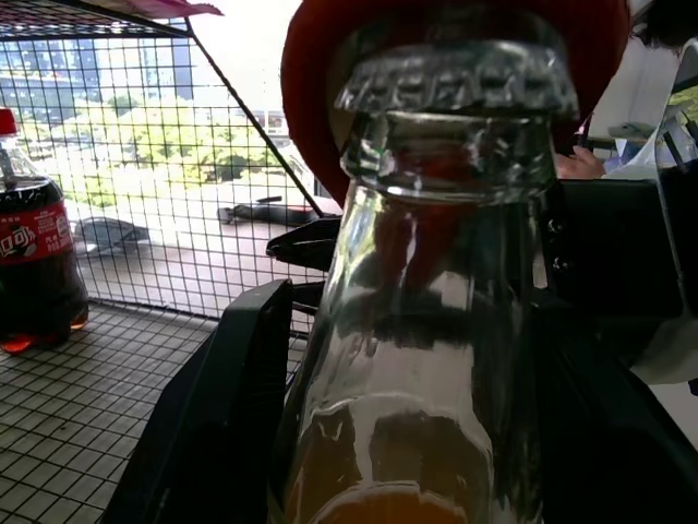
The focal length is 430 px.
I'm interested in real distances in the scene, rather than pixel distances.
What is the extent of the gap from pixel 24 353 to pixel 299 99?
12.62 inches

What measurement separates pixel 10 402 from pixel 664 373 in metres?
0.319

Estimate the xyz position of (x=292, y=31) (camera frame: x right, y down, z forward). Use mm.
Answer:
(-10, -41, 76)

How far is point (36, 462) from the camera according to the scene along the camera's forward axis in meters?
0.210

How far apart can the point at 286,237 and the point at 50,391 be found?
7.97 inches

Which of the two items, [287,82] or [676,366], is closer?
[287,82]

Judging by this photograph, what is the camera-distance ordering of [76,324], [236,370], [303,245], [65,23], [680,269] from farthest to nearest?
1. [76,324]
2. [65,23]
3. [303,245]
4. [680,269]
5. [236,370]

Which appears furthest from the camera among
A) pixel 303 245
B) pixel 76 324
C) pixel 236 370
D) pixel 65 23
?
pixel 76 324

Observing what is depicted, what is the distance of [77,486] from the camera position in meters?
0.197

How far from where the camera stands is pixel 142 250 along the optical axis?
473 mm

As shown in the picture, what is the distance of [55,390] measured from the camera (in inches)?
10.27

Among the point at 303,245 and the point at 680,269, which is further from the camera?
the point at 303,245

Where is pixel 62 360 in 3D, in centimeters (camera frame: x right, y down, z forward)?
(-19.6, 6.7, 29.1)

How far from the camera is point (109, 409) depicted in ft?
0.808

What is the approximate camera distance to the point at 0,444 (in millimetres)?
219

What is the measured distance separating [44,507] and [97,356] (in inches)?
4.89

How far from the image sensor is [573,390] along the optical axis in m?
0.065

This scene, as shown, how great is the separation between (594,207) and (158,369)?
272 millimetres

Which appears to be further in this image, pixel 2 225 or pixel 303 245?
pixel 2 225

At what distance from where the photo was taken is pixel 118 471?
20.6 centimetres

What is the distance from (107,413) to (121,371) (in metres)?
0.042

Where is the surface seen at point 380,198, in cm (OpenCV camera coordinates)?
(0.5, -1.1, 7.3)

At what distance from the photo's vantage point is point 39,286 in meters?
0.280
